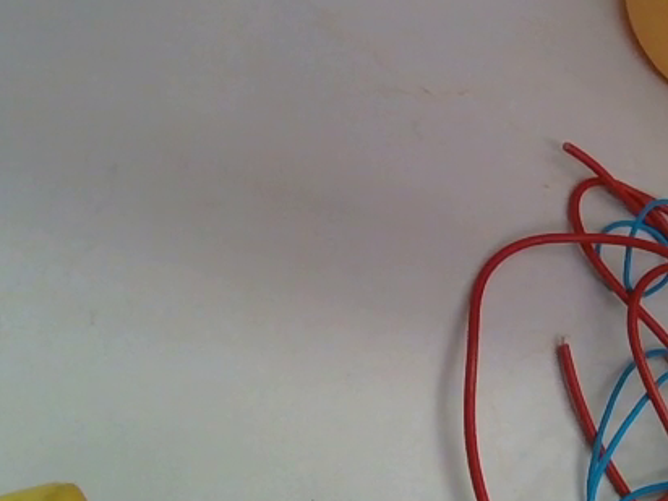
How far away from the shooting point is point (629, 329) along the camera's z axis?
0.191 m

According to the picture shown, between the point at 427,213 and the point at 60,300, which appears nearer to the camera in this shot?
the point at 60,300

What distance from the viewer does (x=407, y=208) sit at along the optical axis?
0.193 meters

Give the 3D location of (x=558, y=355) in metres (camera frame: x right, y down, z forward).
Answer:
(0.070, 0.033, 0.193)

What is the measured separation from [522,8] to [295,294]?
0.142 meters

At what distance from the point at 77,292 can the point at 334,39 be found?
108 millimetres

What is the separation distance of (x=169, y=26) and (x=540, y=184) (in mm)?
125

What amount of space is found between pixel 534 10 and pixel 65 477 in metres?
0.214

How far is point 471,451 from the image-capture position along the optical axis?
6.69 inches

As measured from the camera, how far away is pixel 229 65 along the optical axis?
190 mm

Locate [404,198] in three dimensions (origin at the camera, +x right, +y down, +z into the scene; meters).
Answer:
(0.022, -0.016, 0.194)

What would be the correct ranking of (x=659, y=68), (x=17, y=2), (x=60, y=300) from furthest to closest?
(x=659, y=68) > (x=17, y=2) > (x=60, y=300)

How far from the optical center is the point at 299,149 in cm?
18.8

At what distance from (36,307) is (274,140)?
0.076 meters

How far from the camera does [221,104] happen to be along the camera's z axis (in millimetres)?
186

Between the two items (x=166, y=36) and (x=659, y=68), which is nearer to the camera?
(x=166, y=36)

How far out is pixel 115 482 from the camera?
0.486 ft

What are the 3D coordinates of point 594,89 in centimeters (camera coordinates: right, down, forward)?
(9.8, -6.0, 23.3)

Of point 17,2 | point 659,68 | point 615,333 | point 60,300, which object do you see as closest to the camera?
point 60,300

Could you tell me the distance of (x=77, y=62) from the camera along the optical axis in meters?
0.177

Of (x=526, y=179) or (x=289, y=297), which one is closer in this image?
(x=289, y=297)

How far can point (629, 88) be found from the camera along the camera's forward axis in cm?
23.9

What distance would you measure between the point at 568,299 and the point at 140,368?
13.0 centimetres
